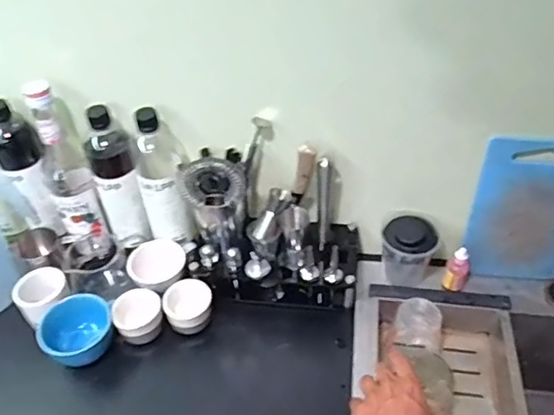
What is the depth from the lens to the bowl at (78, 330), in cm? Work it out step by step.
Edges: (35, 331), (113, 331)
Real span parallel to the image plane ≈ 10.9 cm
Span in pixels = 113 - 35 = 78 px
Focal length ≈ 520 px
Depth = focal length * real span / span in pixels = 520 * 10.9 / 78 = 72.7 cm
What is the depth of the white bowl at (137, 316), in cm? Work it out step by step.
Edges: (136, 288), (136, 345)
Real span parallel to the image plane ≈ 8.1 cm
Span in pixels = 345 - 288 = 57 px
Depth = focal length * real span / span in pixels = 520 * 8.1 / 57 = 73.9 cm
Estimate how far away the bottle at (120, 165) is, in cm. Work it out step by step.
Edges: (94, 104), (137, 245)
Real span parallel to the image plane ≈ 21.0 cm
Span in pixels = sqrt((137 - 94)^2 + (245 - 104)^2) = 147 px
Depth = focal length * real span / span in pixels = 520 * 21.0 / 147 = 74.3 cm
